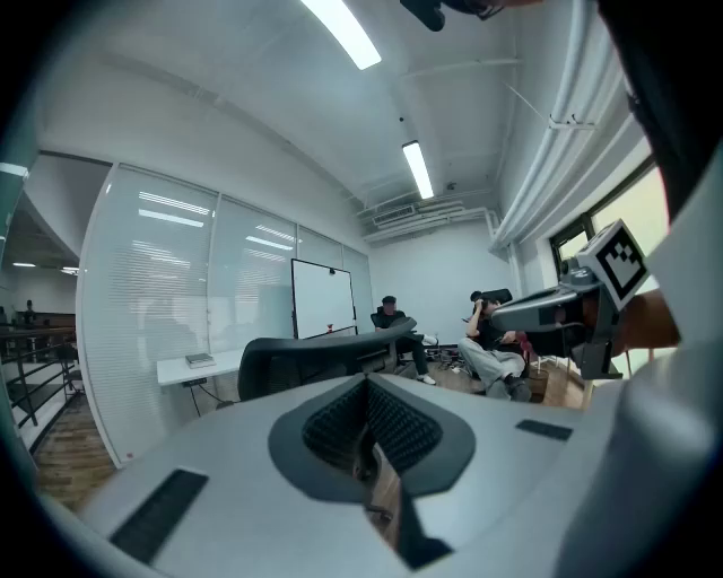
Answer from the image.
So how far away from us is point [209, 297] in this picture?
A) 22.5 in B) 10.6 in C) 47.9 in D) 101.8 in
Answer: C
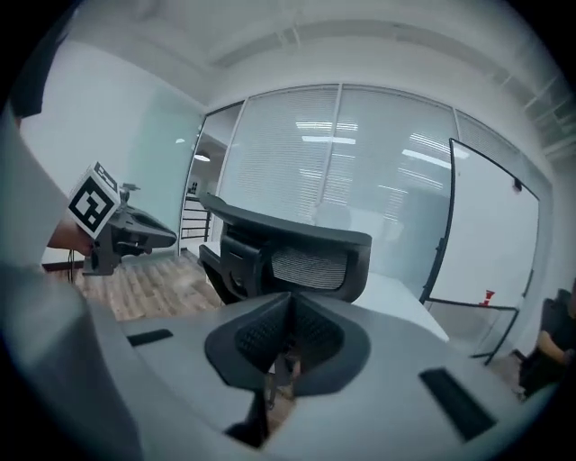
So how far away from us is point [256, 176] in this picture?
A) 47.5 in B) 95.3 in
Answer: A
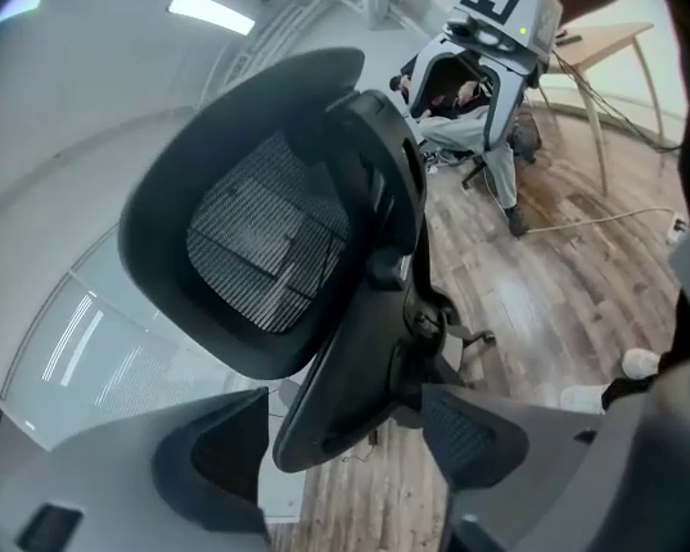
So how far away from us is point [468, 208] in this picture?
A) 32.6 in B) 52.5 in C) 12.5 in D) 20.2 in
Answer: B
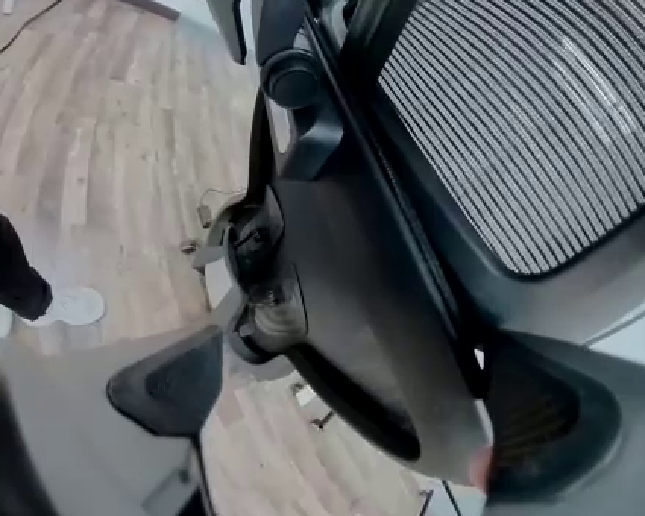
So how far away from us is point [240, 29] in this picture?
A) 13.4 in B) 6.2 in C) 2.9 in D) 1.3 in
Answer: B
